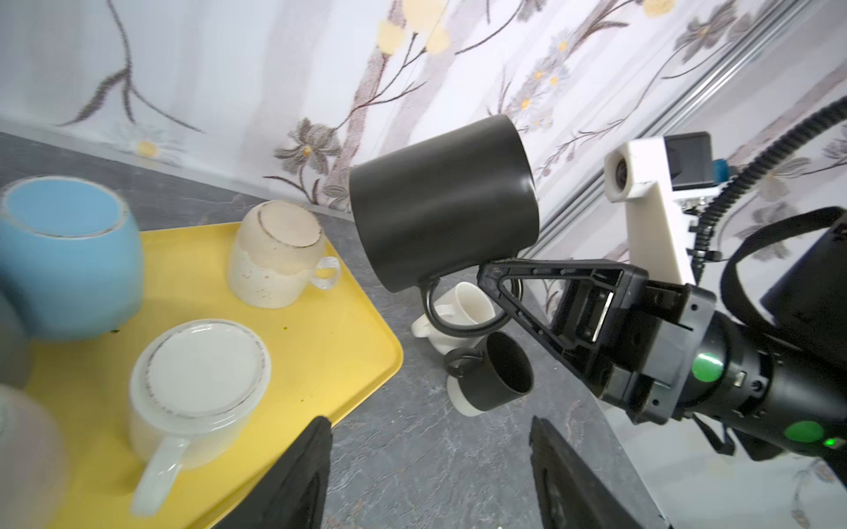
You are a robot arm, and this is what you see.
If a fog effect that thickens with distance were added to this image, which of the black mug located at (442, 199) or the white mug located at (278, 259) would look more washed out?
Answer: the white mug
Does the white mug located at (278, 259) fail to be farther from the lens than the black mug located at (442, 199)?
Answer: no
